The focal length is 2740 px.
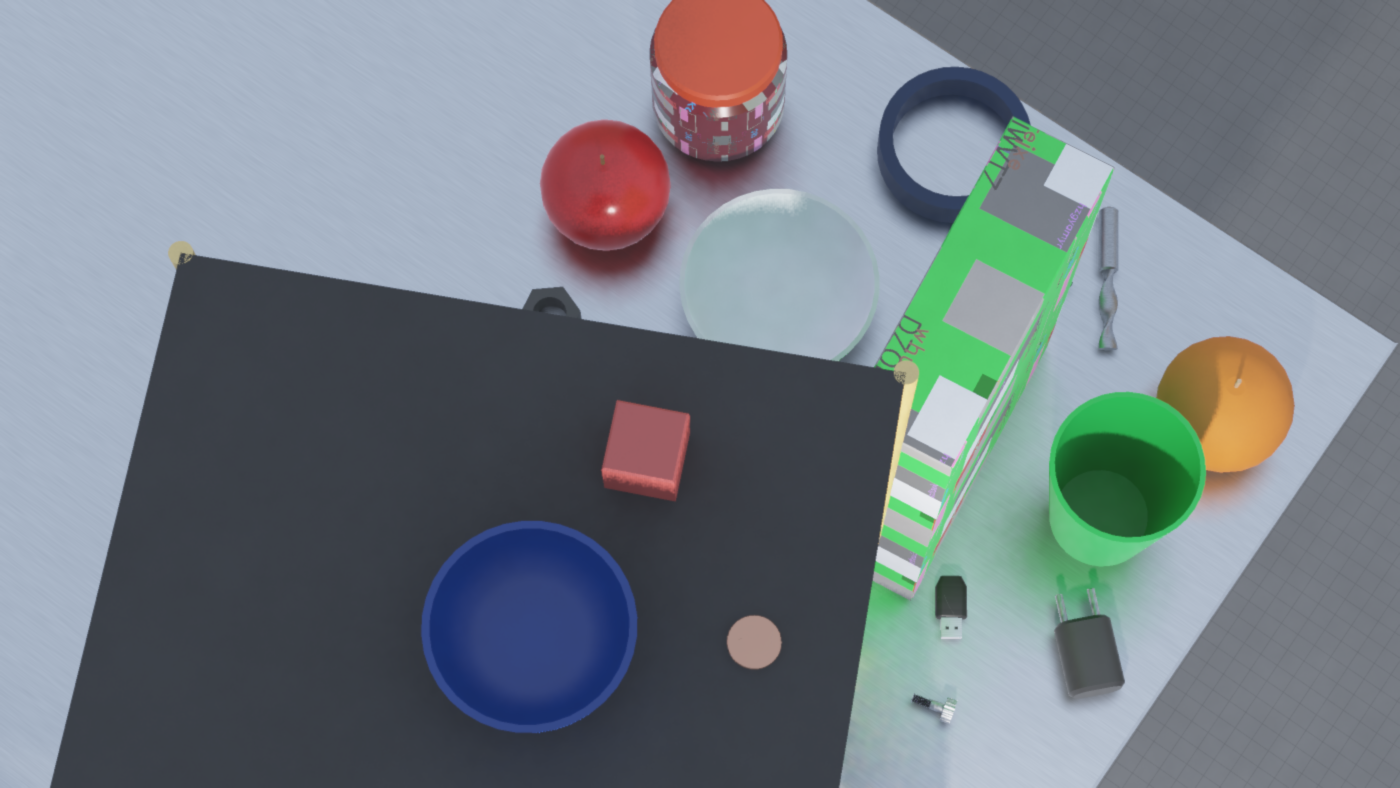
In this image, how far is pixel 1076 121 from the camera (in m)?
2.443

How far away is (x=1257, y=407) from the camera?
155.7 centimetres

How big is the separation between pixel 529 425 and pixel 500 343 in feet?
0.120

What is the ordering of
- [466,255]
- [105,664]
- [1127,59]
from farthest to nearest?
[1127,59] > [466,255] > [105,664]

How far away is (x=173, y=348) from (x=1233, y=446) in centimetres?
69.1

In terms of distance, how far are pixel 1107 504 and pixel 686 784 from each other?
24.13 inches

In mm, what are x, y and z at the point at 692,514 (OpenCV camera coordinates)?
(-3, 48, 1086)

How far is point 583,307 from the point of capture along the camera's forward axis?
1.651 m

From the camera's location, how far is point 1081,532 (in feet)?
4.963

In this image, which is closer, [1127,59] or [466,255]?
[466,255]

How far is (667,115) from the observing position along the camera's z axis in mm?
1638

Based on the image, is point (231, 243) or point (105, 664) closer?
point (105, 664)

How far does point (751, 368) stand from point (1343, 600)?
1.334 meters

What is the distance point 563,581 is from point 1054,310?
0.511 m

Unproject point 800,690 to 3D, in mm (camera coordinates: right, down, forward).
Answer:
(39, 115, 1065)

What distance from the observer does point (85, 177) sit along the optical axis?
167.8 cm

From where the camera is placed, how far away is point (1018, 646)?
5.216 ft

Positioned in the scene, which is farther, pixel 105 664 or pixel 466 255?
pixel 466 255

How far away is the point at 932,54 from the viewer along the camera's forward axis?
5.570ft

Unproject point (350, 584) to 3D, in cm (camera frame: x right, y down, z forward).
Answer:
(-13.8, 7.5, 107.8)

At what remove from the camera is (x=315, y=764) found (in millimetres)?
1058

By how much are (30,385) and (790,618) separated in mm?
721

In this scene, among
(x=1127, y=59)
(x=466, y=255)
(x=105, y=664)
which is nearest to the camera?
(x=105, y=664)
